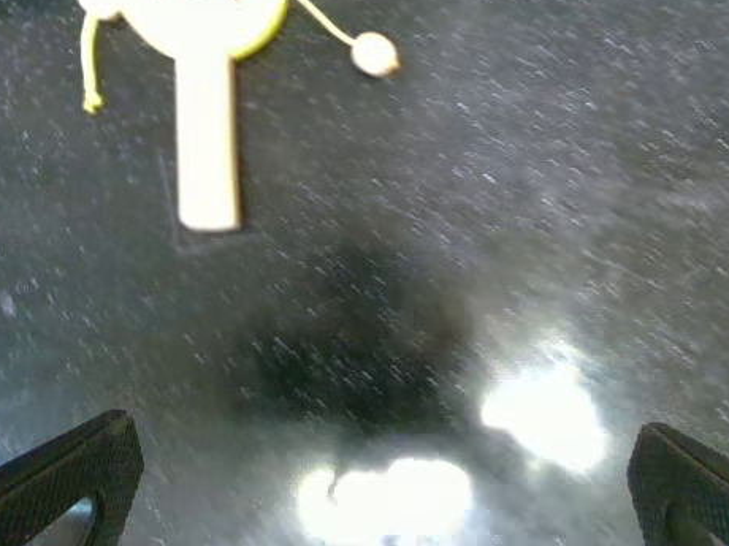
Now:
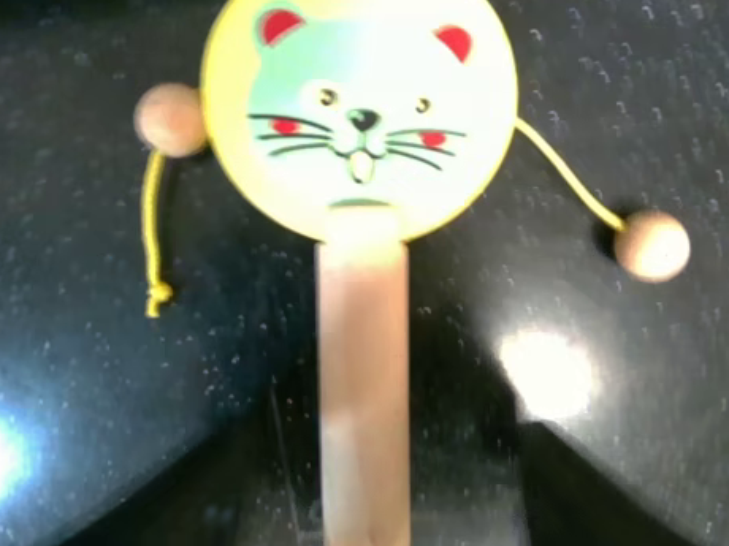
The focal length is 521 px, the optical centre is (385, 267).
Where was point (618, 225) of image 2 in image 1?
[352, 43]
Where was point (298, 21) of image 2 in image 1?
out of view
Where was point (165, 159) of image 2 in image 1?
[96, 21]
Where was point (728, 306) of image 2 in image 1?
[436, 96]
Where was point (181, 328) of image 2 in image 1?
[105, 121]
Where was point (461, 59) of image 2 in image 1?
out of view
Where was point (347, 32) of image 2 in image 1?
out of view
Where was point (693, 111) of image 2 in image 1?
out of view
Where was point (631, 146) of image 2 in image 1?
[363, 7]
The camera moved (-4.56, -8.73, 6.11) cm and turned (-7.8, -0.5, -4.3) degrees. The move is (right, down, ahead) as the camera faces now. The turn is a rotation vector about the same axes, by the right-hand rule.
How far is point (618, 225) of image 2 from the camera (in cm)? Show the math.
In image 1: (352, 43)
Lens distortion: small
Corrected for the turn = (352, 43) rotated by (7.8, 0.5, 4.3) degrees = (375, -49)
Shift in y = -49 - 225 = -274 px
Pixels from centre = -49 - 267 = -316 px
Depth = (focal length * move down - pixels from centre * move ahead) / shift = (521 * (-8.73) - (-316) * 6.11) / (-274) = (-4548.33 - (-1930.76)) / (-274) = -2617.57 / (-274) = 9.6 cm
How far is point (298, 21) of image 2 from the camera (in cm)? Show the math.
In image 1: out of view, so can't triangulate
Depth: about 7.8 cm
